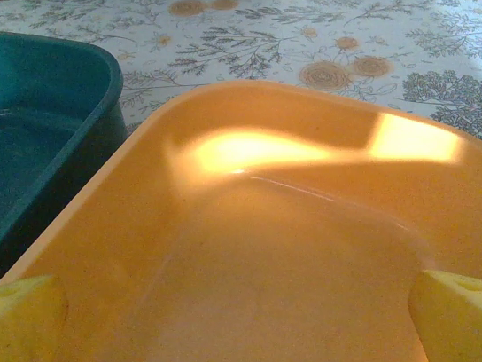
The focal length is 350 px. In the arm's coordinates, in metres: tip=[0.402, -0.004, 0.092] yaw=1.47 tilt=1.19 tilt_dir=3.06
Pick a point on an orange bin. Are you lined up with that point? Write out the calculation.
Orange bin: at (260, 229)
Spot straight below the gripper: (246, 359)
Error right in the picture ≈ 0.010 m
Error up in the picture ≈ 0.062 m
Picture right, in the arm's axes = (cos(yaw), sin(yaw)) = (cos(1.47), sin(1.47)) = (0.101, 0.995)
Picture up, in the arm's axes = (-sin(yaw), cos(yaw)) = (-0.995, 0.101)
Move = error right * picture right + error up * picture up = 0.010 * (0.101, 0.995) + 0.062 * (-0.995, 0.101) = (-0.061, 0.016) m
Target = tip + move = (0.402, -0.004) + (-0.061, 0.016) = (0.341, 0.012) m
Distance to move = sqrt((-0.061)^2 + 0.016^2) = 0.063 m
Lined up (within 0.02 m)? 0.063 >= 0.02, so no
